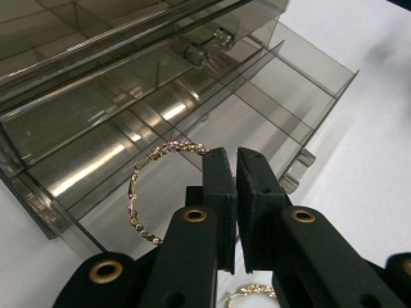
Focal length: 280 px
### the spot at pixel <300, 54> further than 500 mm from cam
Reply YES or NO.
NO

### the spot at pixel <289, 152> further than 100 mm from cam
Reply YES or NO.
YES

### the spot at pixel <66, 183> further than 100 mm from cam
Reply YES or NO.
YES

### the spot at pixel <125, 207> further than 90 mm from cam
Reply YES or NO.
YES

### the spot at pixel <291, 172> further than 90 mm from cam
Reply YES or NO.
YES

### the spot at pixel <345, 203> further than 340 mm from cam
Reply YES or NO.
NO

